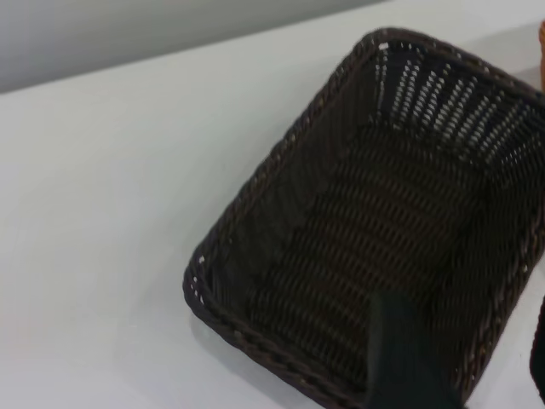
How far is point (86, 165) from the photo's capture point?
0.562 m

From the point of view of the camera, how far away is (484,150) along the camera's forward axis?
0.527m

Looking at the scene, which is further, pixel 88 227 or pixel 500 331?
pixel 88 227

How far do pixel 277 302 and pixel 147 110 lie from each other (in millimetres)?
281

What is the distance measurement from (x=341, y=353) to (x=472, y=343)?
117 millimetres

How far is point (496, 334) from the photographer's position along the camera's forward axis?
1.184 feet

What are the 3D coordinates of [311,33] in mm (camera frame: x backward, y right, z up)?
(-663, 42, 224)

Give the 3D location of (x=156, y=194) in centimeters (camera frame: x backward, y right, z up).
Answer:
(-54.7, -12.8, 1.7)

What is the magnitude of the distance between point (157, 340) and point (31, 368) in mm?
110

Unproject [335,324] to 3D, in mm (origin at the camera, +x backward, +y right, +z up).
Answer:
(-452, 50, -98)

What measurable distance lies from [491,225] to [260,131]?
261mm

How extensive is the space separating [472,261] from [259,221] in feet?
0.618

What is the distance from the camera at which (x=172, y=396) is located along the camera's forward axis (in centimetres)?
45.3

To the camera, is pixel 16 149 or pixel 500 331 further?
pixel 16 149

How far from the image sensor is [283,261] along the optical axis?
1.574ft

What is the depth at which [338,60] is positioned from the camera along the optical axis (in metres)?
0.638

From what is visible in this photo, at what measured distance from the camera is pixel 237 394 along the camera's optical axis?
45.3 cm

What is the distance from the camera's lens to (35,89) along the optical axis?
24.37 inches

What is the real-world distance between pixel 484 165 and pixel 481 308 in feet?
0.653

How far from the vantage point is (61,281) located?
0.504 m
